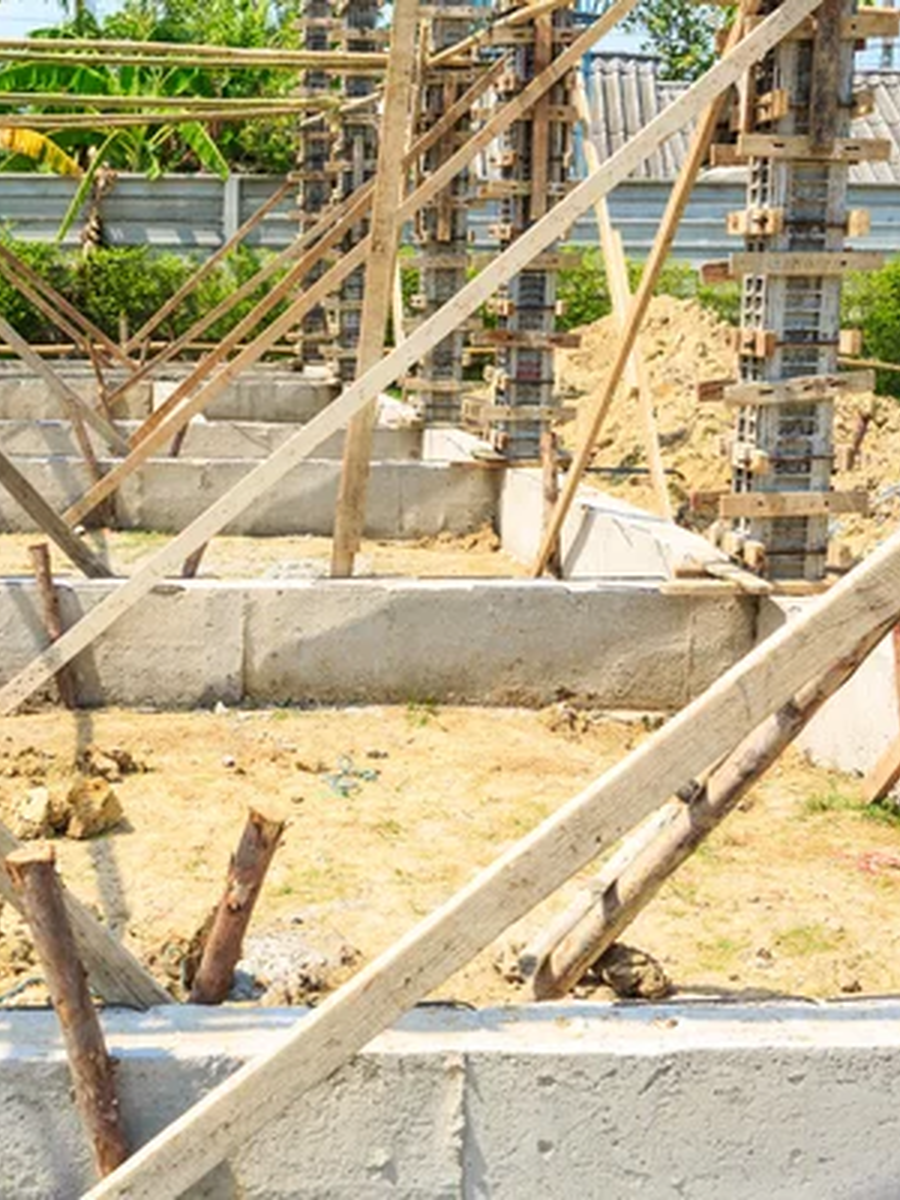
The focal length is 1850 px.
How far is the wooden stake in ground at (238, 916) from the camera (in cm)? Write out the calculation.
Edges: (264, 814), (203, 1004)
Actual size ≈ 37.7 cm
Size in pixels = √((264 - 203)² + (1004 - 814)²) = 200 px
Depth = focal length × actual size / size in pixels = 1850 × 37.7 / 200 = 348.7 cm
